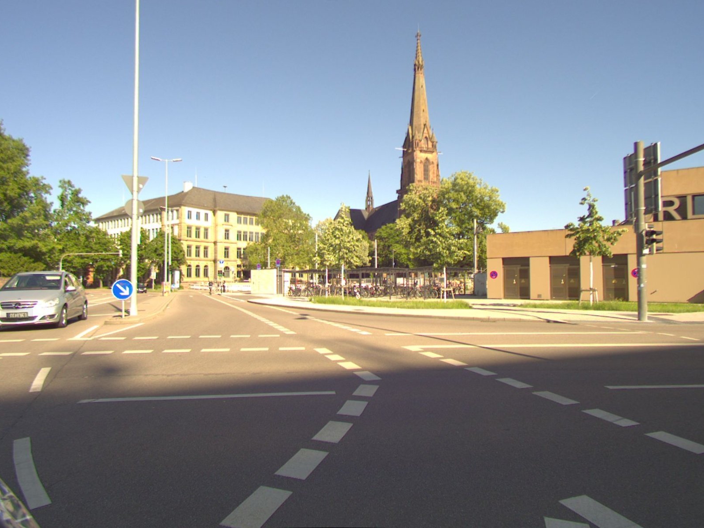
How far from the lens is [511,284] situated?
31.0 m

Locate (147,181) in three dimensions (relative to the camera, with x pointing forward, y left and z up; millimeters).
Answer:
(14679, 6971, 2716)

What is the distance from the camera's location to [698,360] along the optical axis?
7.58 meters

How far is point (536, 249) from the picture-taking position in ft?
97.9

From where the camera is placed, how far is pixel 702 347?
9004 millimetres

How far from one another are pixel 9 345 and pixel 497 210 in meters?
74.5

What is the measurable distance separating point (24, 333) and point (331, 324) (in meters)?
7.99

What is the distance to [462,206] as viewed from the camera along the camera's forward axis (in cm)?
7963

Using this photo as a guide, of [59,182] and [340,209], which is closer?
[340,209]

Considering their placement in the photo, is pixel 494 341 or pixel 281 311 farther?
pixel 281 311

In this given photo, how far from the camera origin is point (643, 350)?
8693 millimetres

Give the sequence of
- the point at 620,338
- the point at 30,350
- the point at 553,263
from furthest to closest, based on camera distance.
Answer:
the point at 553,263, the point at 620,338, the point at 30,350

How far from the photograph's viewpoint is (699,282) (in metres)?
25.2

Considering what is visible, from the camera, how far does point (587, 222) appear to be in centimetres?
2169

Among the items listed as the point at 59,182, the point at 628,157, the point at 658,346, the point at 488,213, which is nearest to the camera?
the point at 658,346

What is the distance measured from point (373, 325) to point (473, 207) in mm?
68171

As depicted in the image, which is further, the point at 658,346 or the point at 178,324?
the point at 178,324

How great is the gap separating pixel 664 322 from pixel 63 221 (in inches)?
2646

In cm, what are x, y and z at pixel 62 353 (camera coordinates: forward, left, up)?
(781, 527, -158)

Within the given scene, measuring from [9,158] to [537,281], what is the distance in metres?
68.3

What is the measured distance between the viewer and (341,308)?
21.3 m

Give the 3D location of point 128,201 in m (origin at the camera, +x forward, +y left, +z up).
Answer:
(14.29, 7.41, 2.00)

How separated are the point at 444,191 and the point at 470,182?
4.53 m
